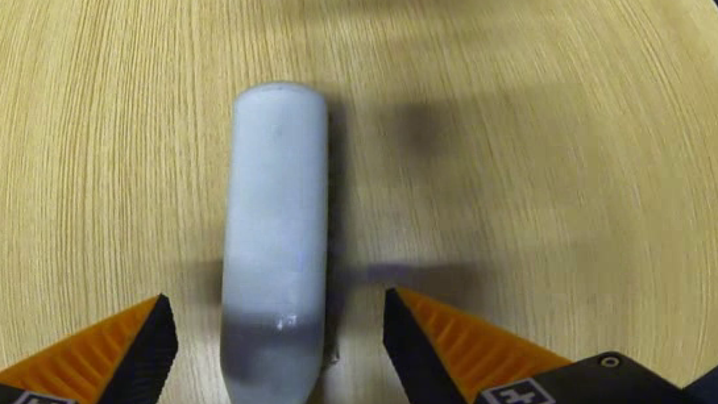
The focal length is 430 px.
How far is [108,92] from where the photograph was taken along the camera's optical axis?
0.181 m

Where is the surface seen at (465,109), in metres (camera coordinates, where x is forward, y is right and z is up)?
(0.184, 0.048, 0.044)

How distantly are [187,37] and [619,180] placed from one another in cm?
22.7

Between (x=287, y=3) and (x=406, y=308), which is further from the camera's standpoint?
(x=287, y=3)

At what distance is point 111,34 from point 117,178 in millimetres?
94

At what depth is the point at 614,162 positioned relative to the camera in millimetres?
185

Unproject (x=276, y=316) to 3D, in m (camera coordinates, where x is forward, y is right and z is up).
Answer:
(0.141, -0.026, -0.044)

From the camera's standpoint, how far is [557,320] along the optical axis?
0.559 ft

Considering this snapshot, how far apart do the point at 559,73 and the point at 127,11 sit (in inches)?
9.06

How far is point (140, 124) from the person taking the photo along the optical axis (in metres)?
0.179

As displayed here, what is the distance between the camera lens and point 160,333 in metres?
0.127

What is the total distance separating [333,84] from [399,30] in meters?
0.046

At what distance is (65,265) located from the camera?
0.165m

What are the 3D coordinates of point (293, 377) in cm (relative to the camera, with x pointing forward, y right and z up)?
(14.0, -1.9, -7.0)

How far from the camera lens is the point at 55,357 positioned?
0.295ft

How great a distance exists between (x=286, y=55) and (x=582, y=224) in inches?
6.37

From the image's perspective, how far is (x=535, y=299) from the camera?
0.172 m

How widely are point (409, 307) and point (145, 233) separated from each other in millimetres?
115

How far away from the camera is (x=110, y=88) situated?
182 millimetres
